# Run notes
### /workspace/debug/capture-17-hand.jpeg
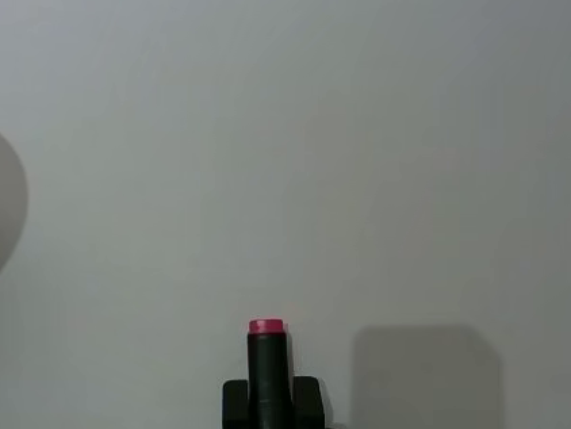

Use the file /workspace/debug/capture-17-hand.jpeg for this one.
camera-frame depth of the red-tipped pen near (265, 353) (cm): 15.5
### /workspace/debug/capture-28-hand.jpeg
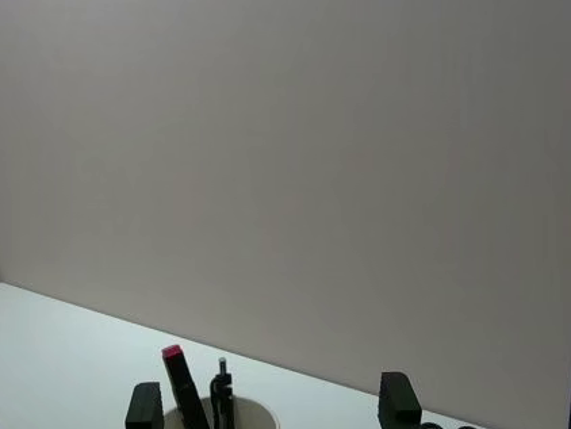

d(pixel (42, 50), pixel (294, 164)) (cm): 41.2
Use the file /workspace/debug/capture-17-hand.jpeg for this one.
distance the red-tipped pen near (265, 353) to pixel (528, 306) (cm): 11.0
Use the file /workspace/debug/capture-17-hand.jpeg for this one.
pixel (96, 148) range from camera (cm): 22.3
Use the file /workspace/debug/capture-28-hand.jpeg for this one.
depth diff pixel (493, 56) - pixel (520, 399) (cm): -6.5
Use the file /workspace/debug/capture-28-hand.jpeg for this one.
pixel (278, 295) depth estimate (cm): 59.9
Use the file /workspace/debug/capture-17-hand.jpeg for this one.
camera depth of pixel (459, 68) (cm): 24.3
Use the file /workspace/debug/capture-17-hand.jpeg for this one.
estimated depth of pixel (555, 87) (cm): 24.0
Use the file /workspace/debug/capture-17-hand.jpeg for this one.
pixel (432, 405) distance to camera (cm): 19.1
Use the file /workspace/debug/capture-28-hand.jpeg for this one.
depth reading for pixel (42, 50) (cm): 70.5
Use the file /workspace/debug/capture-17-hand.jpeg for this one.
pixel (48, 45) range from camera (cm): 24.2
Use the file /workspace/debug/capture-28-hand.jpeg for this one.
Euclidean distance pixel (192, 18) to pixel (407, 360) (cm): 40.8
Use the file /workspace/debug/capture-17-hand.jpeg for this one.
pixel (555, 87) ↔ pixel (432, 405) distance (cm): 14.8
